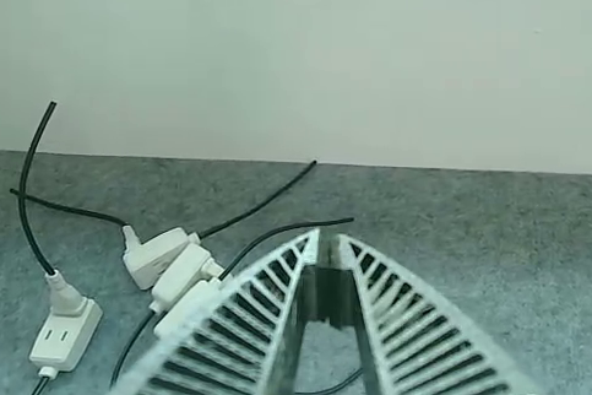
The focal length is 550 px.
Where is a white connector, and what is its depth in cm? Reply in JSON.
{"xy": [65, 334], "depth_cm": 39.6}
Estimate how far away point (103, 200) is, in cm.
50.2
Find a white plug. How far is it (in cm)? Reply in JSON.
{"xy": [194, 264], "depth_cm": 42.2}
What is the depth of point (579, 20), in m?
0.400
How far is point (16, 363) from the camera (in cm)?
40.1
